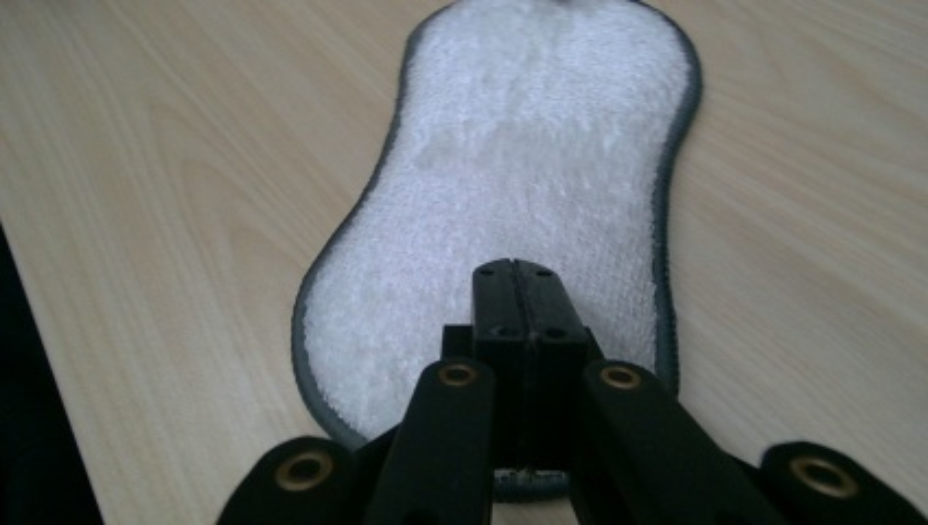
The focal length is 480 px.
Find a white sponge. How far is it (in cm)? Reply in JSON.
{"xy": [546, 106], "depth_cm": 16.0}
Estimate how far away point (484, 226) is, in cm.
14.5
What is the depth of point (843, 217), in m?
0.132
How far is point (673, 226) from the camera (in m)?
0.139
